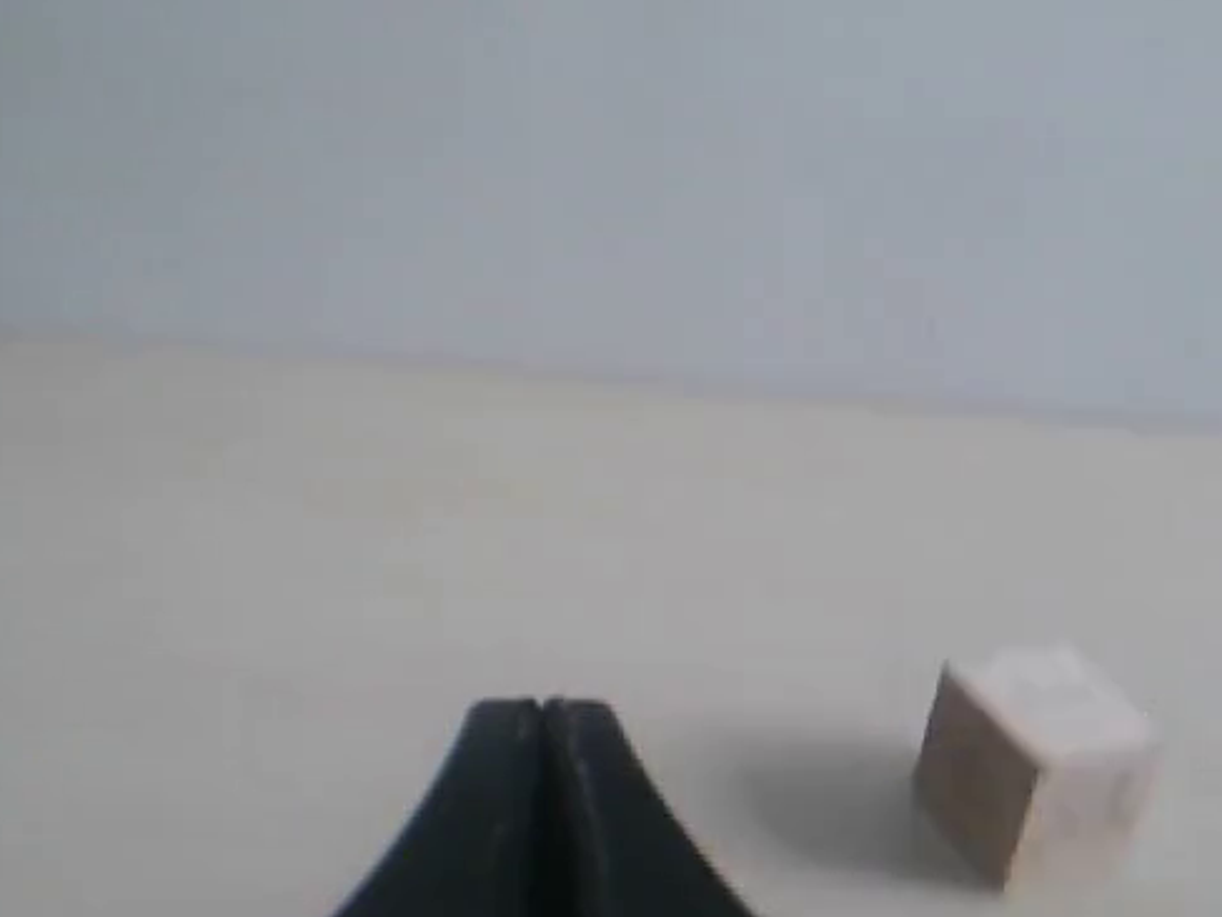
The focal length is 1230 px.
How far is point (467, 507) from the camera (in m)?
0.565
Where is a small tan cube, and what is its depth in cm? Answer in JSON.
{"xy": [1035, 770], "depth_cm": 37.3}
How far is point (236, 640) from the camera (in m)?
0.467
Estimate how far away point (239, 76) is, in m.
0.619
